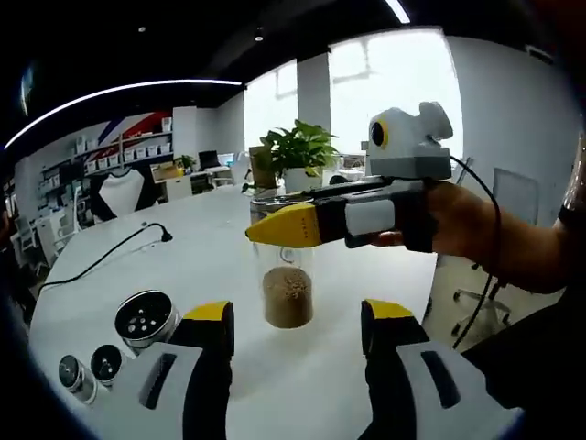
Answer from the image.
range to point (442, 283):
124 centimetres
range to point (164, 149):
366 centimetres
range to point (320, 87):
232 centimetres
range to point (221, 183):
274 centimetres
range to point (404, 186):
12 centimetres
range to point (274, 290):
15 centimetres
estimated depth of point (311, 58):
221 centimetres
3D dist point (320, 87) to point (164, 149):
387 centimetres
